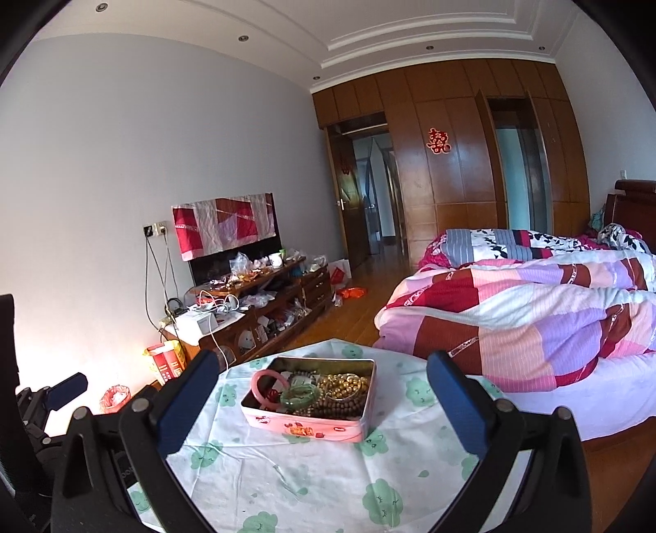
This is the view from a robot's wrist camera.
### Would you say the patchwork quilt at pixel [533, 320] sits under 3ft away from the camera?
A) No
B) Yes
B)

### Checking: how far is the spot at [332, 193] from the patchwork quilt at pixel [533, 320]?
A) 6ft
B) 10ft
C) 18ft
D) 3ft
B)

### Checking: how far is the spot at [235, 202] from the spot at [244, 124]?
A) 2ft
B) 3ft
B)

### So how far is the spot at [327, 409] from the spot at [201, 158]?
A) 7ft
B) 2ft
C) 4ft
A)

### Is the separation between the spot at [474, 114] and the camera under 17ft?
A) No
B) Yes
B)

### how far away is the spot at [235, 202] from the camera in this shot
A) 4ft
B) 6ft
B)

